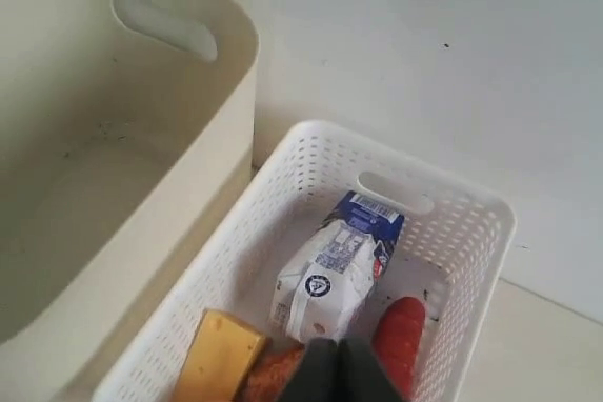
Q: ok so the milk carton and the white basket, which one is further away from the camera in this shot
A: the white basket
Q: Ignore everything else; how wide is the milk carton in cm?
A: 5cm
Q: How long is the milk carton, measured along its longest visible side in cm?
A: 10cm
